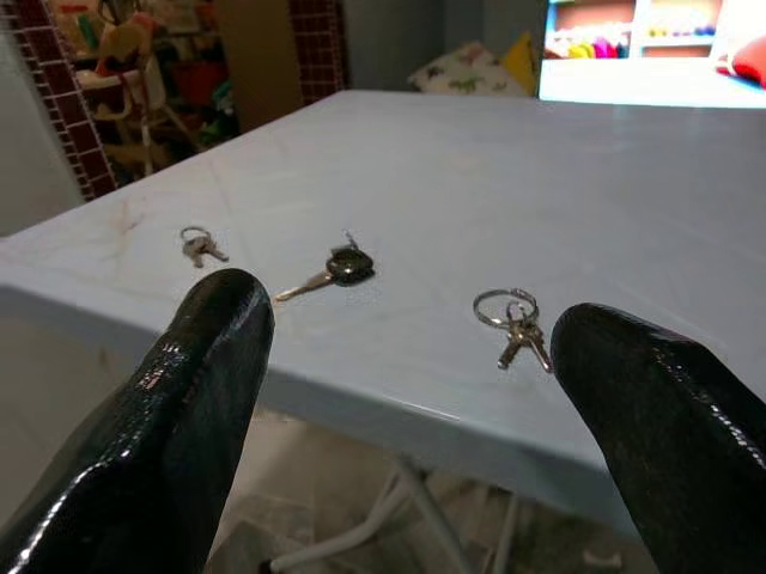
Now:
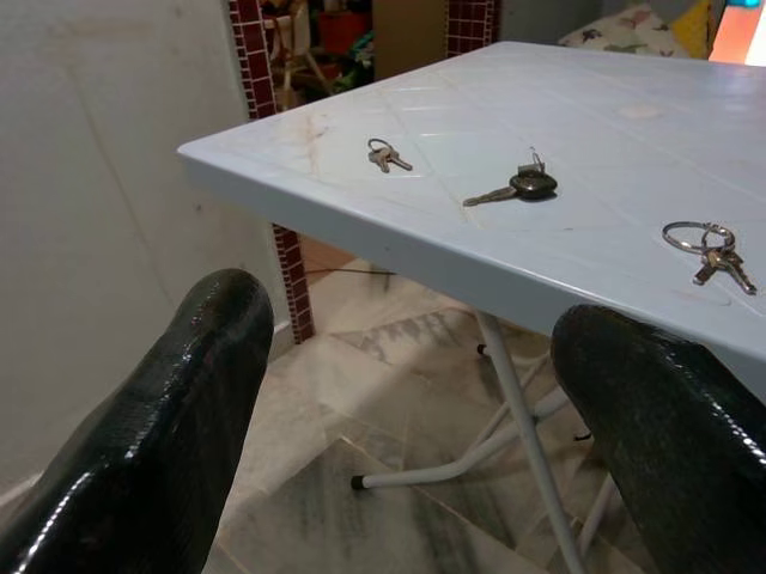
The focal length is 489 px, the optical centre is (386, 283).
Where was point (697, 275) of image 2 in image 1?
[501, 357]
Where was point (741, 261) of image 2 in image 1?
[541, 333]
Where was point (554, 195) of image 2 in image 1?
[373, 274]
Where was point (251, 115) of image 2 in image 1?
[84, 191]
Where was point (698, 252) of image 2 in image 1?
[506, 328]
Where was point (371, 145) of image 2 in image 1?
[184, 235]
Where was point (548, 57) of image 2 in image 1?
[387, 104]
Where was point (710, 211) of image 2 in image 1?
[520, 275]
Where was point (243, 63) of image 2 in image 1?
[64, 138]
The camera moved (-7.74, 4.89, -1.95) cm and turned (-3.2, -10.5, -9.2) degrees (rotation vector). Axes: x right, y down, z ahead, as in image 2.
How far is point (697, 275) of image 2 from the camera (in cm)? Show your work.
Same point in image 1: (501, 357)
Lens distortion: small
Corrected for the turn = (501, 357) rotated by (3.2, 10.5, 9.2) degrees = (587, 359)
Parallax in x = 587 - 697 = -110 px
Pixels from centre = 587 - 386 = 201 px
Depth = (focal length × move right - pixels from centre × move ahead) / parallax = (489 × (-7.74) - 201 × (-1.95)) / (-110) = (-3784.86 - (-391.95)) / (-110) = -3392.91 / (-110) = 30.8 cm
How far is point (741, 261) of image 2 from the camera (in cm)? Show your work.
Same point in image 1: (541, 333)
Lens distortion: small
Corrected for the turn = (541, 333) rotated by (3.2, 10.5, 9.2) degrees = (636, 342)
Parallax in x = 636 - 741 = -105 px
Pixels from centre = 636 - 386 = 250 px
Depth = (focal length × move right - pixels from centre × move ahead) / parallax = (489 × (-7.74) - 250 × (-1.95)) / (-105) = (-3784.86 - (-487.5)) / (-105) = -3297.36 / (-105) = 31.4 cm
